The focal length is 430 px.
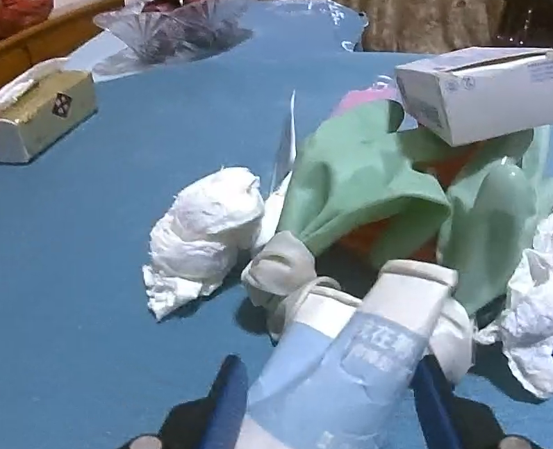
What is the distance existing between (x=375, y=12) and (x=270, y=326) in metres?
2.267

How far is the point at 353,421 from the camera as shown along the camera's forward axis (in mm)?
100

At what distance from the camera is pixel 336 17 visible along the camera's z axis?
92.8 cm

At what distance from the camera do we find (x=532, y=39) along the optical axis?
1.069 metres

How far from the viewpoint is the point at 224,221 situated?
19.1 cm

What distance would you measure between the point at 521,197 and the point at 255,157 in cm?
21.8

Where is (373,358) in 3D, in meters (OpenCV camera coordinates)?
(0.025, 0.035, 0.106)

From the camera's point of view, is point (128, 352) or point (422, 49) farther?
point (422, 49)

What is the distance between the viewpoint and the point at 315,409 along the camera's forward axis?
0.103m

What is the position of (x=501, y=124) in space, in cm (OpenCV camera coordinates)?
(8.5, -4.1, 14.6)

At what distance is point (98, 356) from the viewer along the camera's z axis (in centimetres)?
19.3

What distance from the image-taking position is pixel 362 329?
11.2 cm

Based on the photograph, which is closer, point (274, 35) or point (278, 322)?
point (278, 322)

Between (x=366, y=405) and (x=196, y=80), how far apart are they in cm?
44.3

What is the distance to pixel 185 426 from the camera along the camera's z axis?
0.081 m

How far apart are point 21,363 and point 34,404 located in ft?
0.100

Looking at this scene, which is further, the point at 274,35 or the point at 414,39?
the point at 414,39

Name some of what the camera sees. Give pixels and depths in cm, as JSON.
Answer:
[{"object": "tipped paper cup", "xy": [335, 384], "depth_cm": 10.5}]
